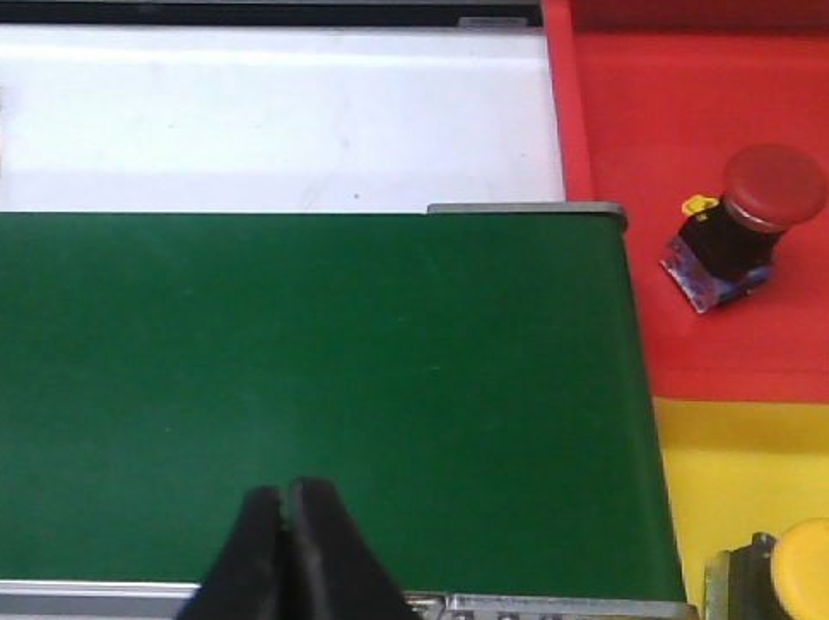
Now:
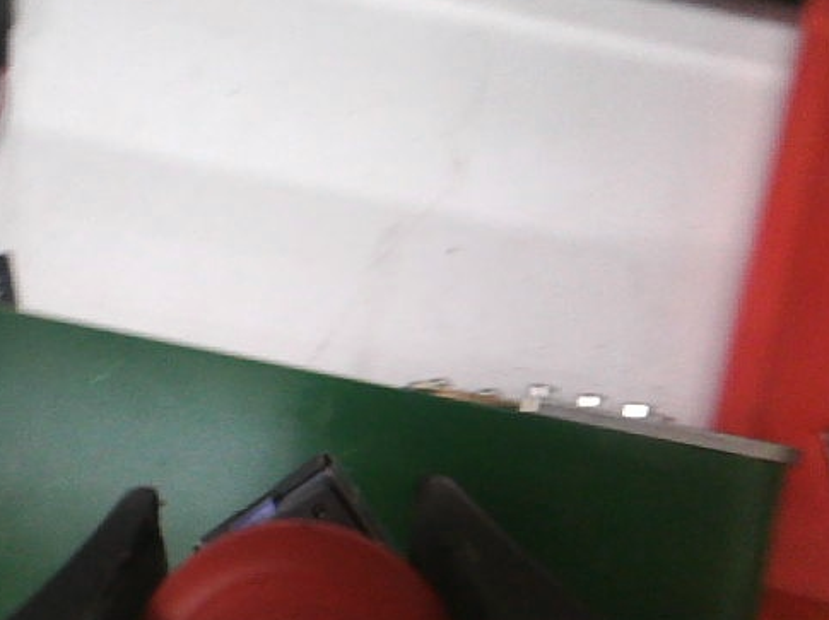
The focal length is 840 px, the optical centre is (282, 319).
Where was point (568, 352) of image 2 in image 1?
hidden
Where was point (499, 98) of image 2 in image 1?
[362, 103]
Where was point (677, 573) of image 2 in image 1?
[558, 289]
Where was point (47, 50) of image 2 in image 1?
[24, 123]
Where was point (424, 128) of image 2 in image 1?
[314, 128]
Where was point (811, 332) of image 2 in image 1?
[616, 200]
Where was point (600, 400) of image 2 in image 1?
hidden
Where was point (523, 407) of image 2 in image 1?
[423, 212]
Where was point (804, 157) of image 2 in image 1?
[568, 82]
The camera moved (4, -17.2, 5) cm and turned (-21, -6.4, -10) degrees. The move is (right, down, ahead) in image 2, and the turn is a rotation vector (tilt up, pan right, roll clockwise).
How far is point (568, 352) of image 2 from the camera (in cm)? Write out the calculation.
Same point in image 1: hidden, so can't triangulate
Depth by eye ≈ 31.1 cm
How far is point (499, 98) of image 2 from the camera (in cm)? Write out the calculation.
Same point in image 1: (362, 103)
Lens distortion: small
Corrected for the turn = (362, 103) rotated by (21, 6.4, 10) degrees = (558, -255)
Parallax in y = -255 - 98 = -353 px
Pixels from centre = -255 - 319 = -574 px
Depth = (focal length × move down - pixels from centre × move ahead) / parallax = (840 × (-17.2) - (-574) × 5) / (-353) = (-14448 - (-2870)) / (-353) = -11578 / (-353) = 32.8 cm
